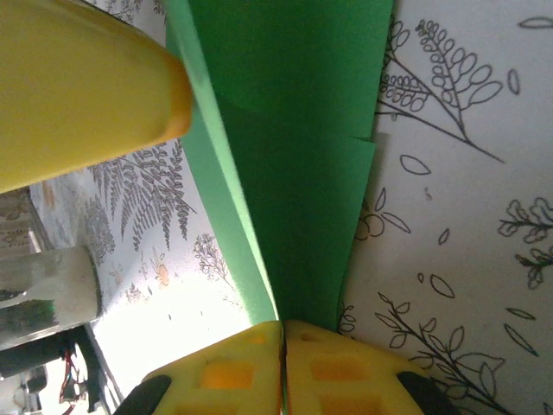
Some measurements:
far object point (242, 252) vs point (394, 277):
Point (242, 252).
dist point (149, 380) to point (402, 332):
51 millimetres.
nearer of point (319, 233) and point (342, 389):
Point (342, 389).
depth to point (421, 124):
63 millimetres.
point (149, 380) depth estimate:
61 millimetres.
